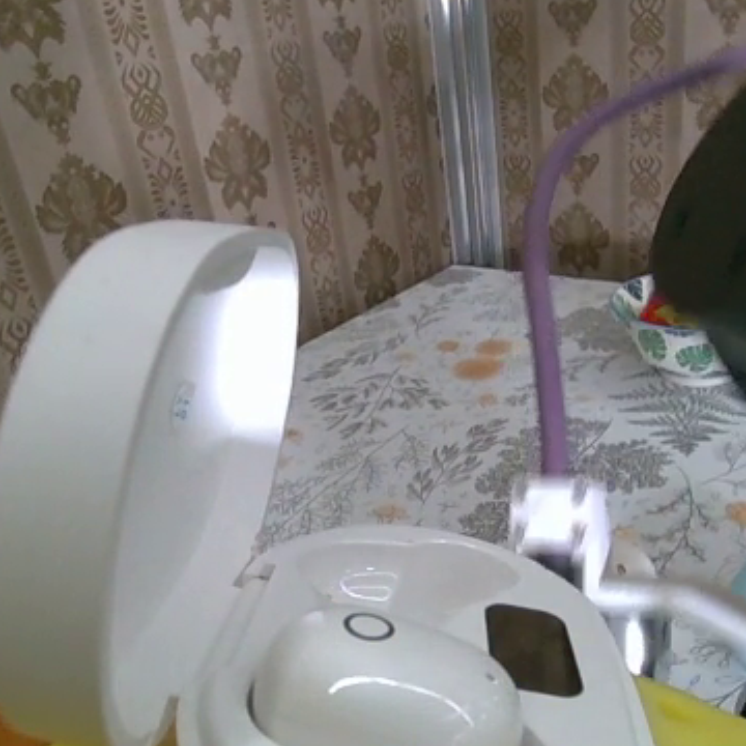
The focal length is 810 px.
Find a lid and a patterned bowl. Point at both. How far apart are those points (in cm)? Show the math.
Lid: at (139, 434), depth ≈ 4.6 cm
Patterned bowl: at (682, 355), depth ≈ 52.2 cm
Difference across the image ≈ 20.0 cm
Depth difference = 52.2 - 4.6 = 47.6 cm
Total distance = √(difference across the image² + depth difference²) = √(20.0² + 47.6²) = 51.6 cm
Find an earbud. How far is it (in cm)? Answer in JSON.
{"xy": [384, 697], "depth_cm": 5.8}
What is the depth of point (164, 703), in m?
0.06
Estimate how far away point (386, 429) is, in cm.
55.4
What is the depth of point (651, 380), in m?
0.57
